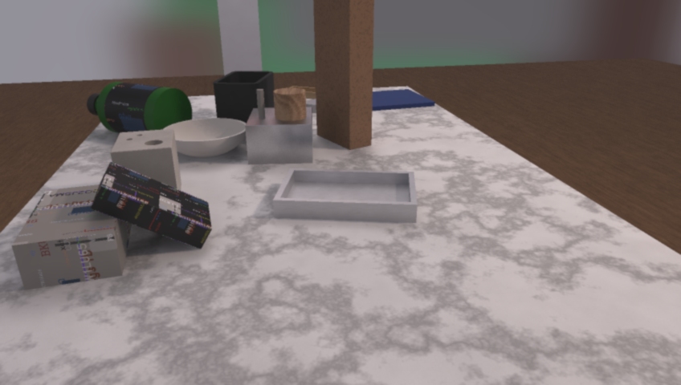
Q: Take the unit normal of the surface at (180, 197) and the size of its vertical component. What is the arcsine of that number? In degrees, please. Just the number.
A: 58
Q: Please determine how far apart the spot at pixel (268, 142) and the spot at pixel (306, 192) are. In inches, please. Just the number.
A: 4.2
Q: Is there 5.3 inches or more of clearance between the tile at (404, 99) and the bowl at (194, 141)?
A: yes
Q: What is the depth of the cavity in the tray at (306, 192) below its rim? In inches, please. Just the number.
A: 0.5
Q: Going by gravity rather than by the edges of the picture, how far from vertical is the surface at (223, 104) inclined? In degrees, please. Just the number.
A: 0
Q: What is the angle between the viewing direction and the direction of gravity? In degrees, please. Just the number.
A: 67
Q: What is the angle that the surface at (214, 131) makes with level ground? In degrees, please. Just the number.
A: 49
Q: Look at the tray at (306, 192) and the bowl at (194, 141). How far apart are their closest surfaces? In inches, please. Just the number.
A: 4.1
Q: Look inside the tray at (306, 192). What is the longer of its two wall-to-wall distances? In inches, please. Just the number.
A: 4.4
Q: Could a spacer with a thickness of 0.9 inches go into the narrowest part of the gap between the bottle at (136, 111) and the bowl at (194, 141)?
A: no
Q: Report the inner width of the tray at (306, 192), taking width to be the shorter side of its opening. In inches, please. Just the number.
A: 2.7
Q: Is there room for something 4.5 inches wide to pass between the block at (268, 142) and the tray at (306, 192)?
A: no
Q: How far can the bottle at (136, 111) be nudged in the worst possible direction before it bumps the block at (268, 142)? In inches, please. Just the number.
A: 3.8
